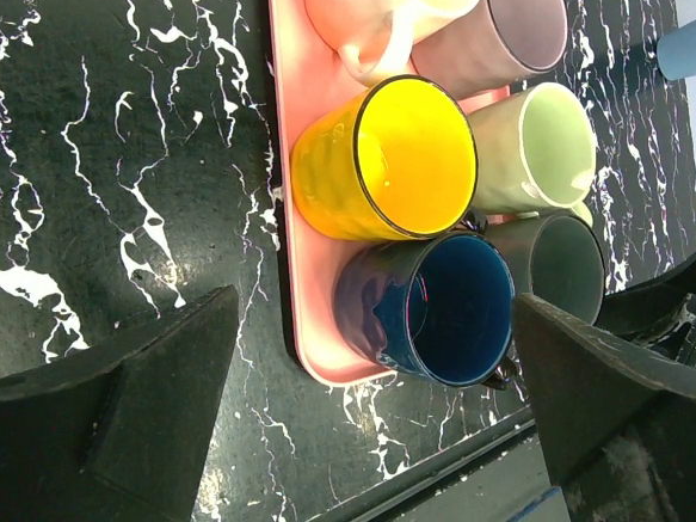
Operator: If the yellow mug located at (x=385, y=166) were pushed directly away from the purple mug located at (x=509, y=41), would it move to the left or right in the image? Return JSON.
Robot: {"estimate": "left"}
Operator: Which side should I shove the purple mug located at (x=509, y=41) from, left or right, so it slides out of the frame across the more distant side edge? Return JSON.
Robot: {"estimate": "right"}
